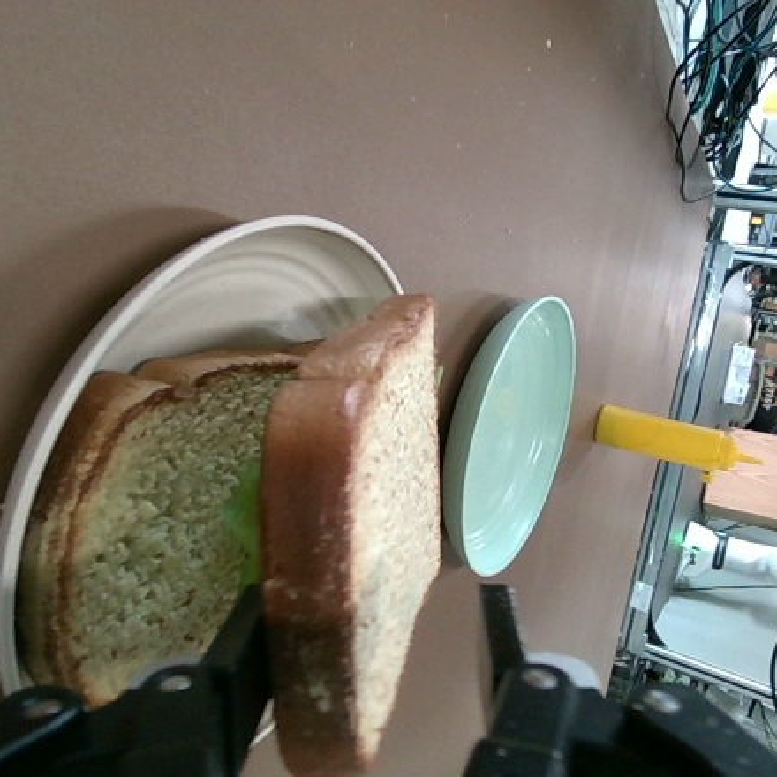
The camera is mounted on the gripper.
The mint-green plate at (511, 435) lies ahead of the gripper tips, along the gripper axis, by 34.9 cm.
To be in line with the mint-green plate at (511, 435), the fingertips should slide 7.7 cm right.
